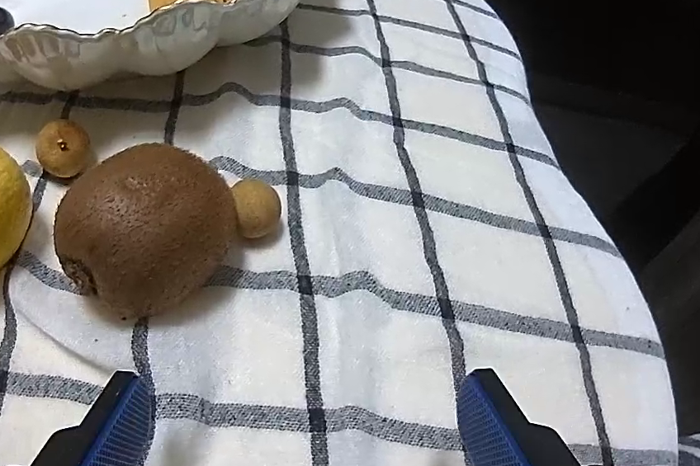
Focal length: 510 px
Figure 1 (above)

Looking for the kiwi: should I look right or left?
left

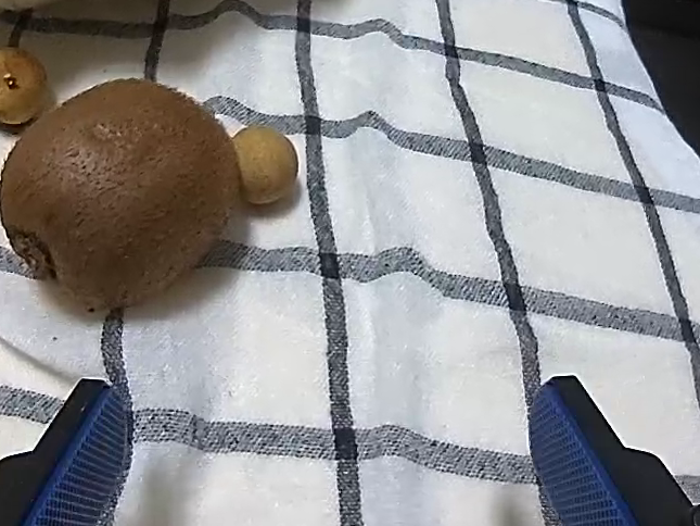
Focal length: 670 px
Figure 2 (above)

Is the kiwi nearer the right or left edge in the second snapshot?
left

